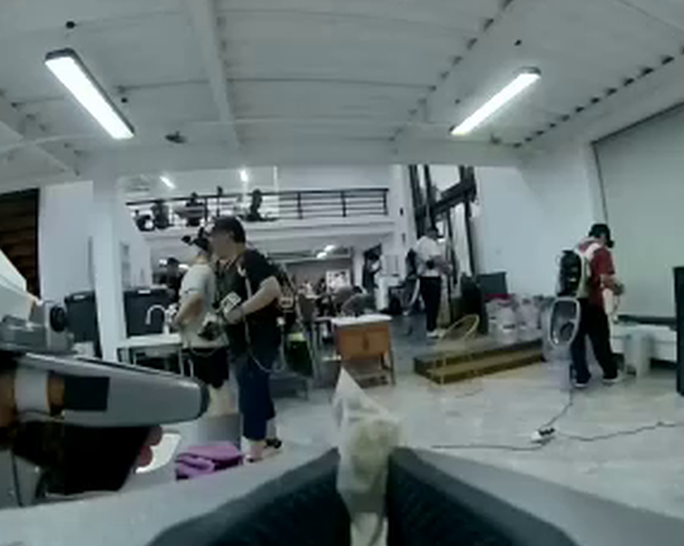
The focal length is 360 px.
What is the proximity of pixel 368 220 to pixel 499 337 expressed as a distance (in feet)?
8.30

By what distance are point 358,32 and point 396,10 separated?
331mm

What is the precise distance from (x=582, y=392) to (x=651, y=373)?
0.90 metres

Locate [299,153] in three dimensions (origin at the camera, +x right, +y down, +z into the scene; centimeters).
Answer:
(-51.0, -138.3, 404.2)

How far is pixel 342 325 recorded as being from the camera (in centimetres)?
384.0

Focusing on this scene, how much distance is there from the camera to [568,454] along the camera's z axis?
181.5 cm

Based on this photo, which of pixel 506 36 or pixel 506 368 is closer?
pixel 506 36

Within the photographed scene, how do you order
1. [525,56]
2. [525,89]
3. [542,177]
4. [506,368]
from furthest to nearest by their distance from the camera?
1. [542,177]
2. [506,368]
3. [525,89]
4. [525,56]

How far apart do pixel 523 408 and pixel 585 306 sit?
3.621ft

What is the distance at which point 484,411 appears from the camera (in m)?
2.78

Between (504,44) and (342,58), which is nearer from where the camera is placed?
(504,44)

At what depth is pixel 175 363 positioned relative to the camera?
143.79 inches

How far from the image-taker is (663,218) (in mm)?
2908

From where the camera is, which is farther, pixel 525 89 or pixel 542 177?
pixel 542 177

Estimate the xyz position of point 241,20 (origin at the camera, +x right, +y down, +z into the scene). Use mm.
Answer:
(-679, -1638, 2026)

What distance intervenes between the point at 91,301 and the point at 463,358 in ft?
14.15

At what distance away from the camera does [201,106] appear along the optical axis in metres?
3.03

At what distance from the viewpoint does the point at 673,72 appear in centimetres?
231.6

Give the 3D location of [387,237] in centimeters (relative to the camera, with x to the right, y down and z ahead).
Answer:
(68.3, -54.4, 535.6)

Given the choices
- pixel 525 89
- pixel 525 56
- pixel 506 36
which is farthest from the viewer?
pixel 525 89

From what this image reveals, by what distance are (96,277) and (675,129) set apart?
247.27 inches

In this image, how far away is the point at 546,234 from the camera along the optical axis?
4529 mm

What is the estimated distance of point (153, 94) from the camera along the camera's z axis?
270.9 centimetres
